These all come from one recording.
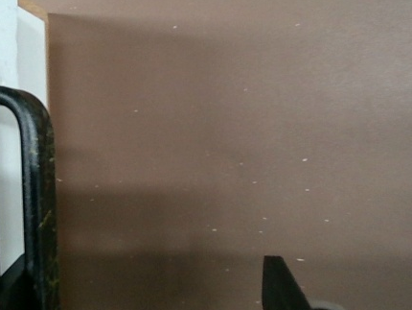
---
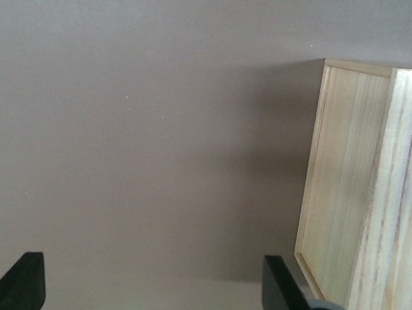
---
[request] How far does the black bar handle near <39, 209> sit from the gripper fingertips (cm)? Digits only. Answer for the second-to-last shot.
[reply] 6.4
